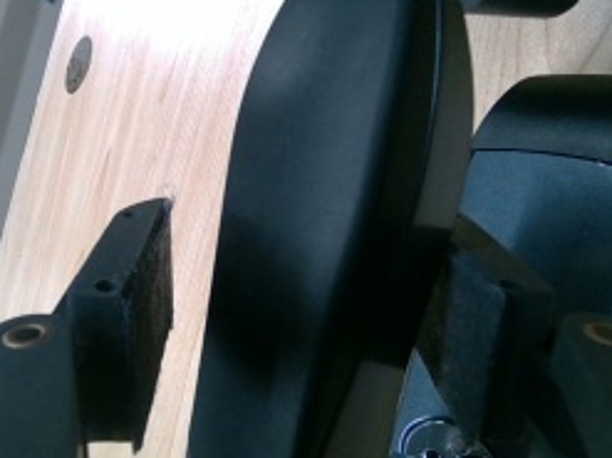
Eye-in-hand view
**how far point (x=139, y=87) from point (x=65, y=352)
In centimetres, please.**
about 30.5 centimetres

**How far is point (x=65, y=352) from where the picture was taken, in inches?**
about 2.4 inches

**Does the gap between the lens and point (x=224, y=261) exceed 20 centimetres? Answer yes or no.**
no

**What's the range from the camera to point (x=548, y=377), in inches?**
about 2.8 inches

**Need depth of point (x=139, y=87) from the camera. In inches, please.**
about 13.2 inches

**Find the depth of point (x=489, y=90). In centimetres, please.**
about 17.5 centimetres

